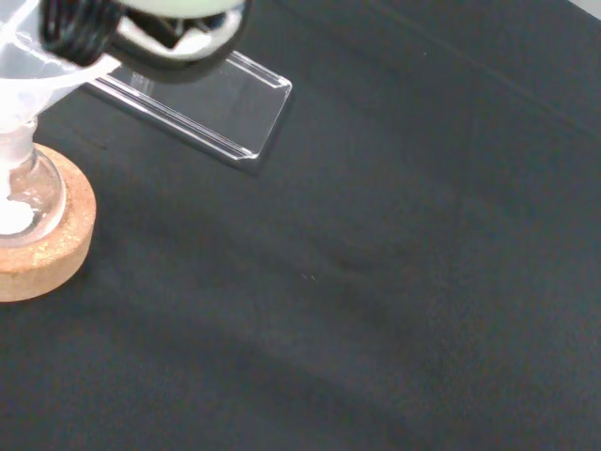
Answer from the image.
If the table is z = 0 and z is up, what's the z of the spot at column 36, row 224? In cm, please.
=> Its height is 3.4 cm.
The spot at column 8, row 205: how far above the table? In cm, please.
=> It's 4.4 cm up.
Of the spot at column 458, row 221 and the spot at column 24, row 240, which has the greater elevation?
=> It's the spot at column 24, row 240.
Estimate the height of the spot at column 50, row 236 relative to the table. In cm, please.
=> It's 2.9 cm up.
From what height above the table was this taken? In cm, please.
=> It's 28.2 cm up.
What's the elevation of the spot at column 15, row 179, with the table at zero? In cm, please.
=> It's 5.8 cm up.
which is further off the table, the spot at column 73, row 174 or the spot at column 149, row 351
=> It's the spot at column 73, row 174.
